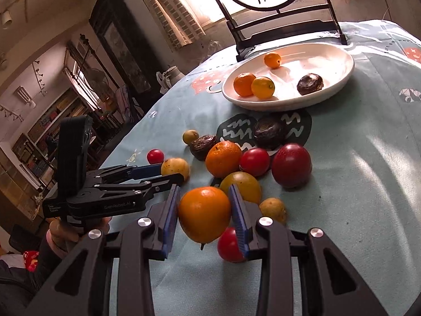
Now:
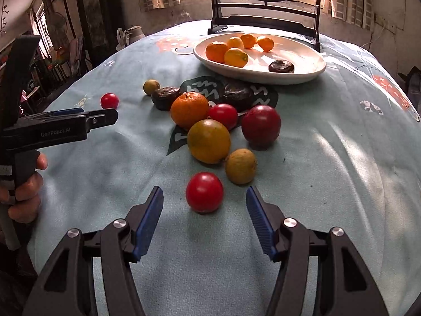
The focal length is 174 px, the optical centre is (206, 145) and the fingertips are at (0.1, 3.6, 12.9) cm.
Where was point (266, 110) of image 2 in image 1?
[294, 149]
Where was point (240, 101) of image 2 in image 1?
[271, 139]
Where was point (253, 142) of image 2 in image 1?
[284, 186]
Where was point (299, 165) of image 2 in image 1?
[336, 200]
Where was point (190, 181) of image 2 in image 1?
[221, 236]
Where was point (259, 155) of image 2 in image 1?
[293, 197]
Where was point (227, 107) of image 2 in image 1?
[257, 152]
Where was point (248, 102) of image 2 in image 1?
[280, 137]
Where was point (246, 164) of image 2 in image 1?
[272, 215]
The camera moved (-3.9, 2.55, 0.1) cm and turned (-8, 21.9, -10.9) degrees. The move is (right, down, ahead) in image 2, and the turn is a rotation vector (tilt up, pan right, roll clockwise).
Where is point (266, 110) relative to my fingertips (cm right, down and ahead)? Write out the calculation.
Match in image 1: (294, 149)
Lens distortion: small
With the camera's turn undone = (294, 149) rotated by (8, -21.9, 10.9) degrees = (221, 134)
Parallax in x = 221 - 266 = -45 px
Pixels from centre = 221 - 206 = 15 px
Depth = (focal length * move right - pixels from centre * move ahead) / parallax = (174 * (-3.9) - 15 * 0.1) / (-45) = (-678.6 - 1.5) / (-45) = -680.1 / (-45) = 15.1 cm
Right of the camera: about 5.6 cm
Down from the camera: about -3.2 cm
Offset = (right, down, depth) - fingertips = (5.6, -3.2, 15.1) - (0.1, 3.6, 12.9) = (5.5, -6.8, 2.2) cm
Between the fingers? no
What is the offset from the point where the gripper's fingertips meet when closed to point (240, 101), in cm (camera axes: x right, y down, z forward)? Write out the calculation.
Match in image 1: (271, 139)
Lens distortion: small
With the camera's turn undone = (271, 139) rotated by (8, -21.9, 10.9) degrees = (205, 121)
Parallax in x = 205 - 240 = -35 px
Pixels from centre = 205 - 206 = -1 px
Depth = (focal length * move right - pixels from centre * move ahead) / parallax = (174 * (-3.9) - (-1) * 0.1) / (-35) = (-678.6 - (-0.1)) / (-35) = -678.5 / (-35) = 19.4 cm
Right of the camera: about 4.0 cm
Down from the camera: about -5.1 cm
Offset = (right, down, depth) - fingertips = (4.0, -5.1, 19.4) - (0.1, 3.6, 12.9) = (3.9, -8.7, 6.5) cm
Between the fingers? no
